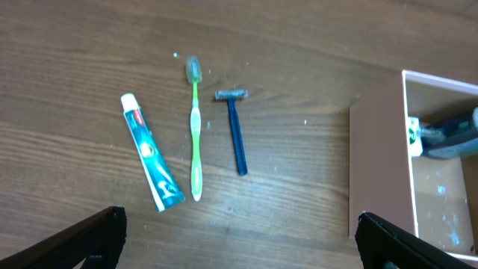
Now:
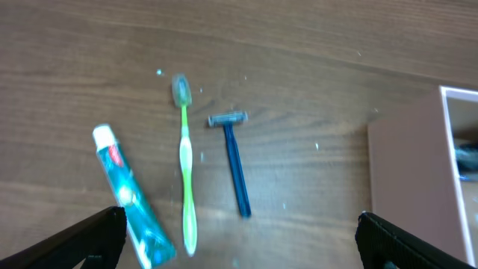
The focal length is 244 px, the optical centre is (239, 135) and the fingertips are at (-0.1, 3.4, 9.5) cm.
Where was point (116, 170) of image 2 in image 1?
[139, 129]
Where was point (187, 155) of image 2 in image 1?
[197, 122]
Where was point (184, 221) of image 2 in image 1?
[192, 174]
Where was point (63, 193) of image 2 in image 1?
[95, 147]
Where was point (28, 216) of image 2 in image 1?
[67, 162]
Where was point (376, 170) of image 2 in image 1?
[354, 144]
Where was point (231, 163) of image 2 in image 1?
[233, 131]
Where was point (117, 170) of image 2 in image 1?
[140, 128]
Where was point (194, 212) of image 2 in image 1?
[200, 167]
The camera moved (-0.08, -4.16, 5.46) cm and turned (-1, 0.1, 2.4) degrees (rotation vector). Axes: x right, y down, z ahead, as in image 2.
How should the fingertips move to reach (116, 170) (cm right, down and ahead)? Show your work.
Same point in image 1: (139, 129)
Lens distortion: small
Corrected for the turn = (139, 129) rotated by (1, -0.1, -2.4) degrees = (138, 129)
Parallax in y = 129 - 170 = -41 px
Pixels from centre = 129 - 135 = -6 px
Depth = (focal length × move down - pixels from centre × move ahead) / parallax = (244 × (-4.16) - (-6) × 5.46) / (-41) = (-1015.04 - (-32.76)) / (-41) = -982.28 / (-41) = 24.0 cm
Right of the camera ≈ -12.2 cm
Down from the camera ≈ 3.5 cm
From the fingertips = (right, down, depth) - fingertips = (-12.2, 3.5, 24.0) - (-0.1, 3.4, 9.5) = (-12.1, 0.1, 14.5) cm
Between the fingers? no
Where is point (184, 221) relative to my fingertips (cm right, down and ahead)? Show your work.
Same point in image 1: (192, 174)
Lens distortion: small
Corrected for the turn = (192, 174) rotated by (1, -0.1, -2.4) degrees = (193, 172)
Parallax in y = 172 - 221 = -49 px
Pixels from centre = 172 - 135 = 37 px
Depth = (focal length × move down - pixels from centre × move ahead) / parallax = (244 × (-4.16) - 37 × 5.46) / (-49) = (-1015.04 - 202.02) / (-49) = -1217.06 / (-49) = 24.8 cm
Right of the camera ≈ -5.7 cm
Down from the camera ≈ 8.9 cm
From the fingertips = (right, down, depth) - fingertips = (-5.7, 8.9, 24.8) - (-0.1, 3.4, 9.5) = (-5.6, 5.5, 15.3) cm
Between the fingers? no
